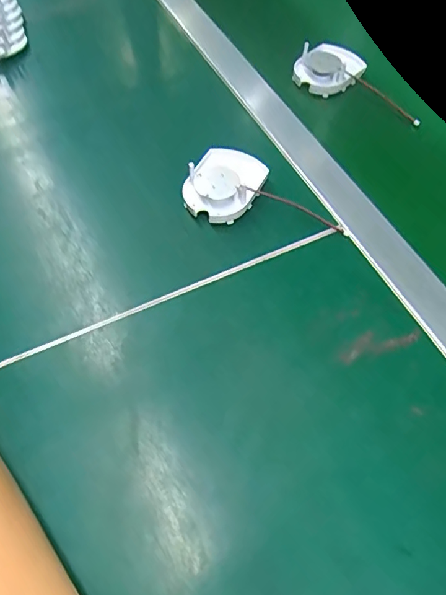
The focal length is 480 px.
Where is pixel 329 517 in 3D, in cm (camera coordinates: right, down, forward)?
(6.4, 13.3, 28.9)

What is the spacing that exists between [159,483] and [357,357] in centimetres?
16.2

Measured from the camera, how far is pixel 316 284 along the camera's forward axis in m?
0.38

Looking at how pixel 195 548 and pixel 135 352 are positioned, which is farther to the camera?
pixel 135 352

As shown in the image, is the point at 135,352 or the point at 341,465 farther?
the point at 135,352

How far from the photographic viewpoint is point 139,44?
1.851 ft

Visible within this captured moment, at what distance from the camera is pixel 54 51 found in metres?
0.51

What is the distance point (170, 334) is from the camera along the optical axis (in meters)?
0.35

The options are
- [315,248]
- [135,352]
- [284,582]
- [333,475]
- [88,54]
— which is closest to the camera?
[284,582]

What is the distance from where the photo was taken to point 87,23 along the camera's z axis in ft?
1.79

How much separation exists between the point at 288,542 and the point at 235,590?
4.0 cm

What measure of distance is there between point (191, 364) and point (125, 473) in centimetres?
8.3

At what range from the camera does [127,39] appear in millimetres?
557

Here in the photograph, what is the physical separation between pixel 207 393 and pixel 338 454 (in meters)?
0.09

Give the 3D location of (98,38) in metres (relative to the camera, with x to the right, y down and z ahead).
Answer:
(-0.140, -0.291, 0.538)

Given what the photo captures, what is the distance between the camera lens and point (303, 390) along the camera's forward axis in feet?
1.08

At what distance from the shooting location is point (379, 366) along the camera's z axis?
34.3 centimetres

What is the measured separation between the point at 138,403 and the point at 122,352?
0.133ft

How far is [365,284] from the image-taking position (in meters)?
0.38

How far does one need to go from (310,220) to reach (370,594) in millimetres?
274

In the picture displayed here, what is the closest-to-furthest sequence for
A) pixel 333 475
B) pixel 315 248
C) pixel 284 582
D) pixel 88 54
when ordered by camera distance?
pixel 284 582 < pixel 333 475 < pixel 315 248 < pixel 88 54

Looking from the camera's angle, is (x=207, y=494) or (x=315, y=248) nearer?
(x=207, y=494)

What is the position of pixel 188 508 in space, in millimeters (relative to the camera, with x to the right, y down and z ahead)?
(-22, 131, 296)
